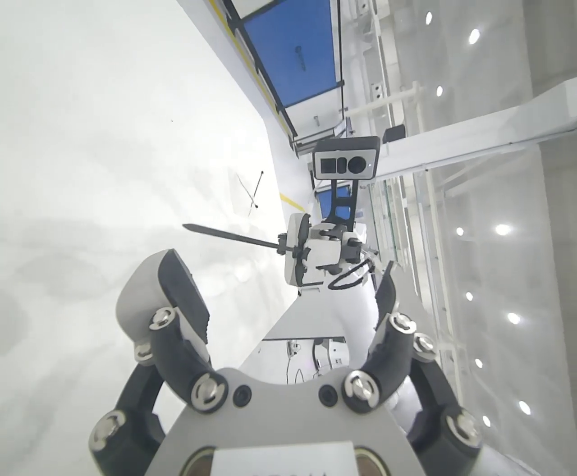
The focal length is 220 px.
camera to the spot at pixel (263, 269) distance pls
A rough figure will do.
49 cm
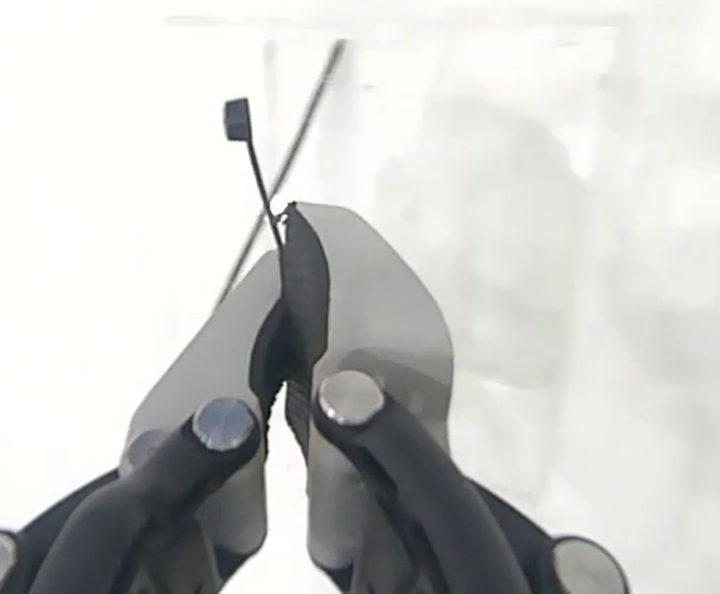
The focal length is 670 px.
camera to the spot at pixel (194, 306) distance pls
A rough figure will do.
21 cm
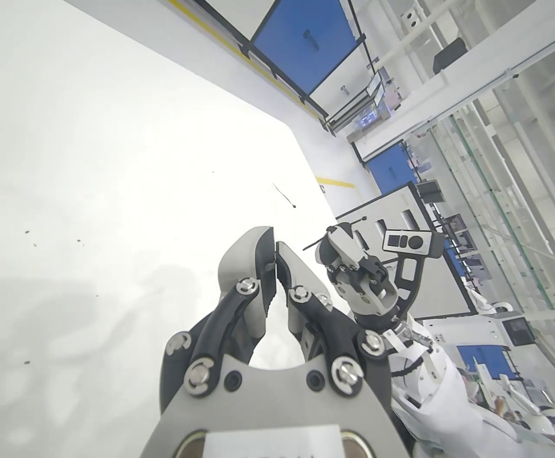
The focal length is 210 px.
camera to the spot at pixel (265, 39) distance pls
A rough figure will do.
203 cm
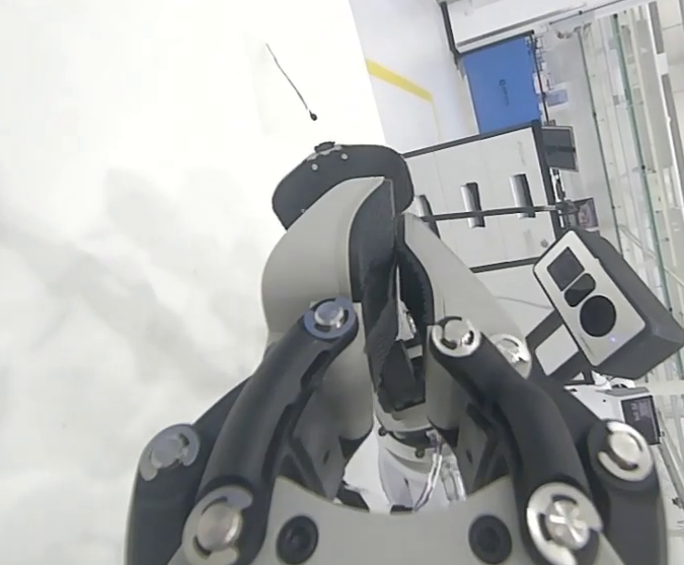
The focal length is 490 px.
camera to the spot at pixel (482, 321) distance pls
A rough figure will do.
10 cm
